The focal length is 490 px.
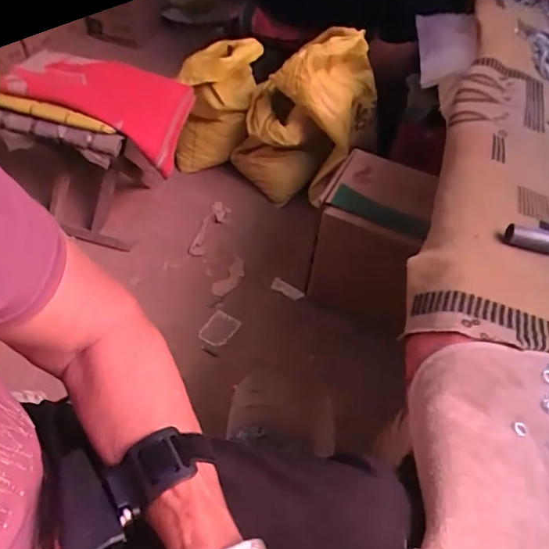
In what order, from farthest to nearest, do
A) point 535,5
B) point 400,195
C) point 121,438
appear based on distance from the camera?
point 535,5, point 400,195, point 121,438

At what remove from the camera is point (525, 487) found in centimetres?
35.4

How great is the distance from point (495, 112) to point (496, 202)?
7.84 inches

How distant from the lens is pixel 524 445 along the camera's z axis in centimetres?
37.9

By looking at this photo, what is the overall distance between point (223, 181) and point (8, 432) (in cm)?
96.5

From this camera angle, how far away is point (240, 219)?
1.146 m

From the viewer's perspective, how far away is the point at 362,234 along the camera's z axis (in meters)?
0.813

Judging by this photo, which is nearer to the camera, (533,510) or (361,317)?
(533,510)

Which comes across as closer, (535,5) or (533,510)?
(533,510)

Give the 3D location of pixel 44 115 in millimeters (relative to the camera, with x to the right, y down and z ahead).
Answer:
(-422, -293, 893)

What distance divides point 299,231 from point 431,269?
58.2 cm

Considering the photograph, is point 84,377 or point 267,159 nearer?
point 84,377

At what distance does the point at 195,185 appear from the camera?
1.180 metres

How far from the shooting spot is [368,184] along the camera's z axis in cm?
88.1

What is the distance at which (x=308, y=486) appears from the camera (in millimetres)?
347

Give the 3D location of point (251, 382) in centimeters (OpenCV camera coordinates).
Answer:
(-3.5, 16.3, 73.7)

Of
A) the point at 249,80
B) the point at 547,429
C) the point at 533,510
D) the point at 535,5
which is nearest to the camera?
the point at 533,510

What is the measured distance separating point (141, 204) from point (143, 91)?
27.6cm

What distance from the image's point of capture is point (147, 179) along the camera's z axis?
46.14 inches

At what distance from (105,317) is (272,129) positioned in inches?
32.66

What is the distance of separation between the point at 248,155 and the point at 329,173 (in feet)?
0.716

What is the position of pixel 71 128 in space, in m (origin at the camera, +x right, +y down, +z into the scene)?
(-0.371, -0.267, 0.889)

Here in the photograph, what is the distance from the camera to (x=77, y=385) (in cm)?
33.4
